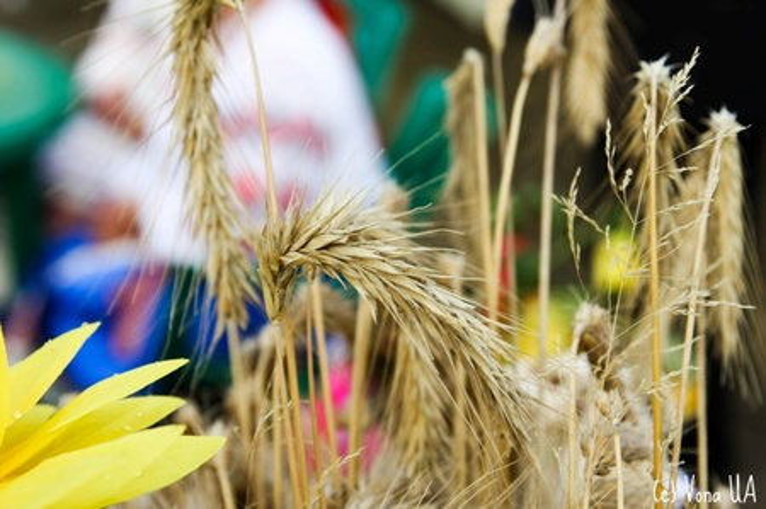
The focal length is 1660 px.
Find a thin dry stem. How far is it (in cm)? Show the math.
Location: (695, 302)
Opposite edges: (671, 482), (719, 142)
Apparent size = √((719 − 671)² + (482 − 142)²) = 343 px
Physical size ≈ 11.3 cm
Depth = focal length × physical size / apparent size = 1660 × 11.3 / 343 = 54.7 cm
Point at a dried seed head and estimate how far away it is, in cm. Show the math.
Location: (543, 45)
Opposite edges: (530, 74), (557, 17)
Apparent size = √((557 − 530)² + (74 − 17)²) = 63 px
Physical size ≈ 2.5 cm
Depth = focal length × physical size / apparent size = 1660 × 2.5 / 63 = 65.9 cm
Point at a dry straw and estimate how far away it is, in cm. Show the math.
Location: (531, 65)
Opposite edges: (491, 307), (545, 17)
Apparent size = √((545 − 491)² + (307 − 17)²) = 295 px
Physical size ≈ 11.6 cm
Depth = focal length × physical size / apparent size = 1660 × 11.6 / 295 = 65.3 cm
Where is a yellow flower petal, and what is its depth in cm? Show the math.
Location: (113, 423)
Opposite edges: (43, 451), (181, 399)
Apparent size = √((181 − 43)² + (451 − 399)²) = 147 px
Physical size ≈ 4.9 cm
Depth = focal length × physical size / apparent size = 1660 × 4.9 / 147 = 55.3 cm
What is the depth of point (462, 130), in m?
0.755
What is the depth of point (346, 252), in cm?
53.0
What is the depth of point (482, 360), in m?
0.530
